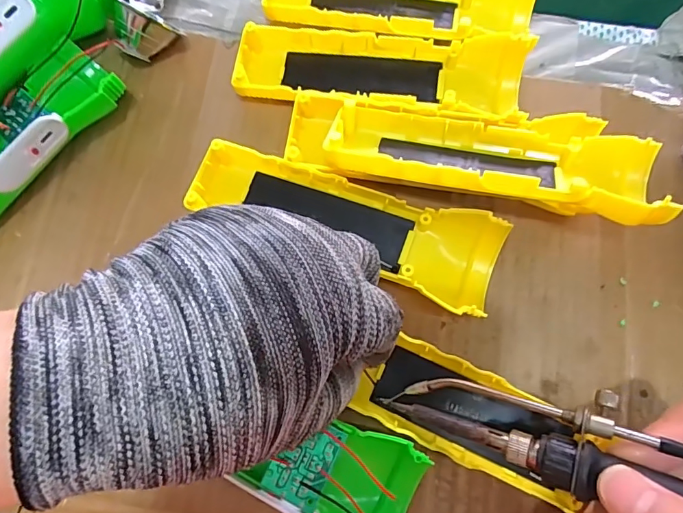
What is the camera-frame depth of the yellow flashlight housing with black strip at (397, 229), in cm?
23.9
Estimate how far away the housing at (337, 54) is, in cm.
26.3
